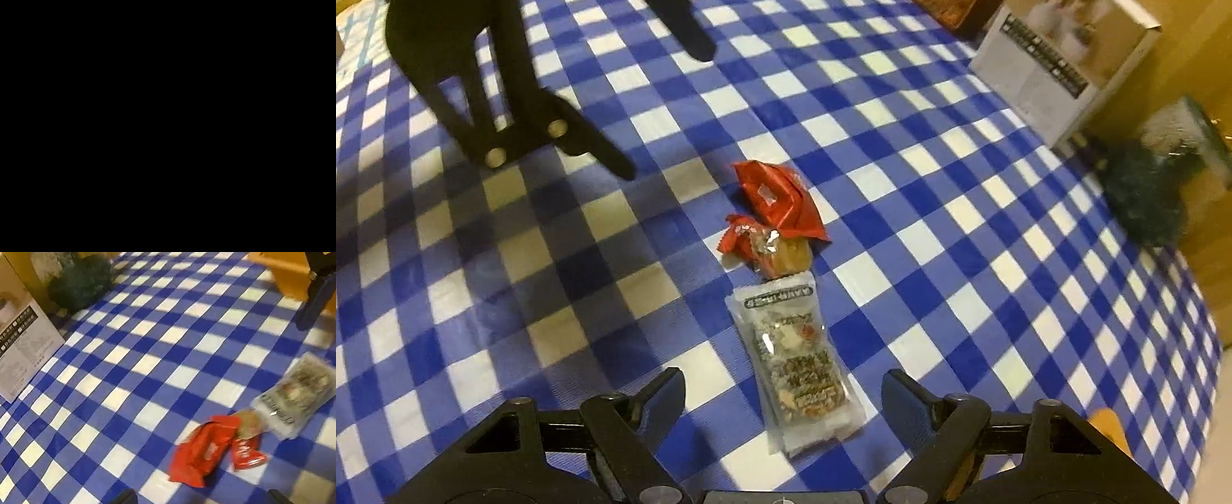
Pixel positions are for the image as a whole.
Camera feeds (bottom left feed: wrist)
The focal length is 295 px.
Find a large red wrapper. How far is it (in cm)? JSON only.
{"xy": [204, 449], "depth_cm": 22.4}
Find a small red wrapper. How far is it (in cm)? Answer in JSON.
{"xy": [247, 451], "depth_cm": 22.3}
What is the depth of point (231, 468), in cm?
23.6
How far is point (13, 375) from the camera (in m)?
0.363
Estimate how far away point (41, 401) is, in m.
0.353
